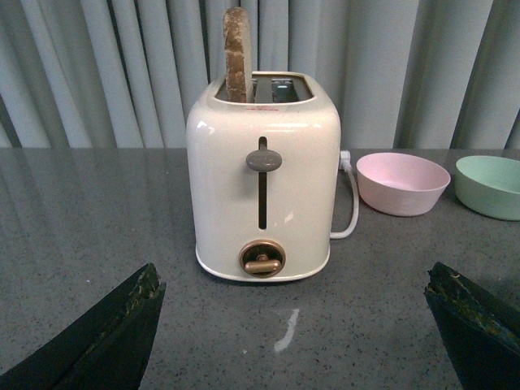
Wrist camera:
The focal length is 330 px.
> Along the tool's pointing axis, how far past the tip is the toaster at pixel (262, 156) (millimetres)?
125
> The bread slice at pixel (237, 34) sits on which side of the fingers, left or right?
left
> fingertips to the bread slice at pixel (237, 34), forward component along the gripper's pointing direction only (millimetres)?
240
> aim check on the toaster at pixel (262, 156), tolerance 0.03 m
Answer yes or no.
yes
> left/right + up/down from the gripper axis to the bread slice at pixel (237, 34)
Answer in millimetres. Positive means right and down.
(-28, -53)
